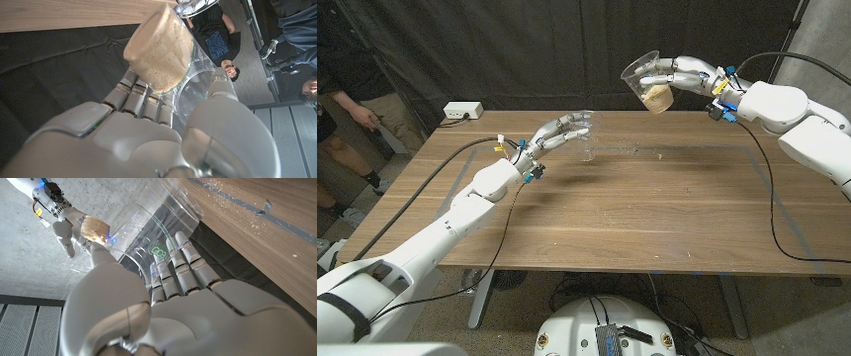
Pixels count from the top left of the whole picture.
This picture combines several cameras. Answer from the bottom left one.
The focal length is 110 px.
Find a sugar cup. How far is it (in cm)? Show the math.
Position in the image: (94, 230)
Opposite edges: (91, 240), (98, 219)
Size in the image = √((98 − 91)² + (240 − 219)²) = 22 px
Physical size ≈ 5.1 cm
Distance = focal length × physical size / size in the image = 110 × 5.1 / 22 = 25.5 cm
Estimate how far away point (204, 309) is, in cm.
6.2
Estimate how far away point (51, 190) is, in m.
0.279
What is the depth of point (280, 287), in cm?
34.8
